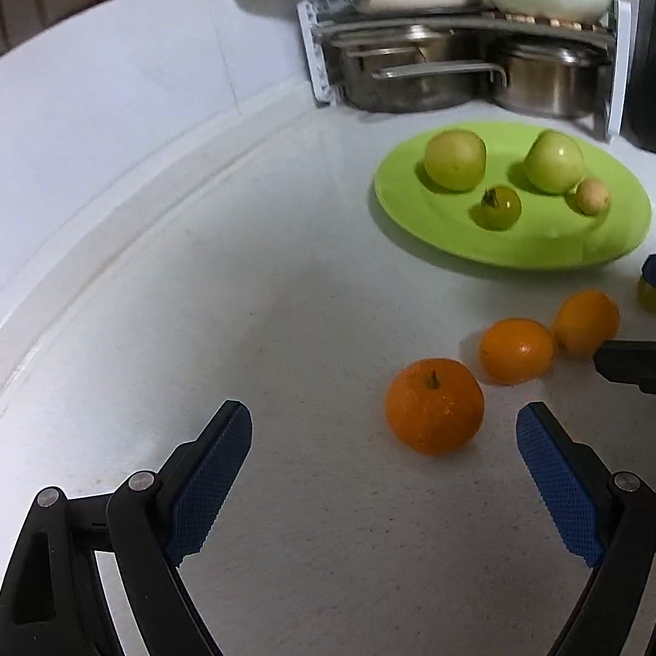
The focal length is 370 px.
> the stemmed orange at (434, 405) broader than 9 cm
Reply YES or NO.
NO.
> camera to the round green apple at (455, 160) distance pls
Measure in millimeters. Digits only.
248
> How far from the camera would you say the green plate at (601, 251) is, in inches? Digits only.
7.8
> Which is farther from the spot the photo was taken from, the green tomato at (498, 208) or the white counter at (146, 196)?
white counter
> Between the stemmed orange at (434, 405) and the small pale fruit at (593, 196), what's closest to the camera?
stemmed orange
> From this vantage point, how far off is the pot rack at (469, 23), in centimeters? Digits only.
30.6
